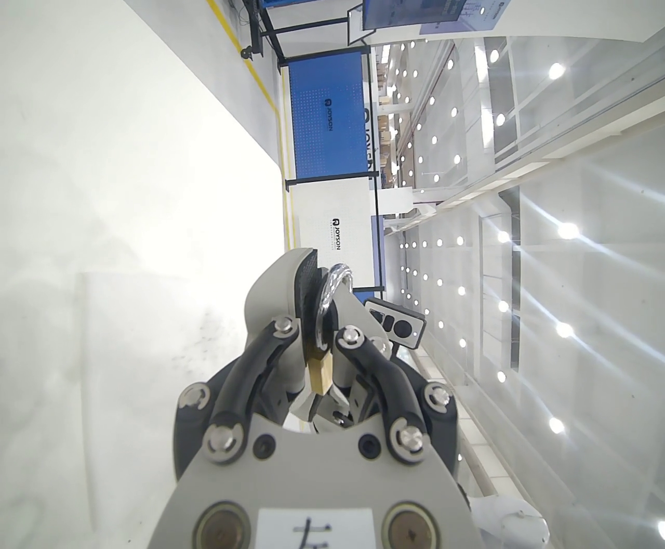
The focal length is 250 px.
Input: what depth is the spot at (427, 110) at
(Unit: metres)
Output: Its depth is about 6.21 metres.
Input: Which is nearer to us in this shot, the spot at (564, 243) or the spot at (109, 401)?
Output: The spot at (109, 401) is closest.
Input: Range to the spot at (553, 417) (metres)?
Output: 4.44 metres.
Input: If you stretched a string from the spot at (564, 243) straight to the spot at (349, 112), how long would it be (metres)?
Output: The distance is about 4.30 metres.
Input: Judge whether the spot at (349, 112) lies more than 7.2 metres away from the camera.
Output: no
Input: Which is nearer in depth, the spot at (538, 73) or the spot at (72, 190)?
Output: The nearer one is the spot at (72, 190).
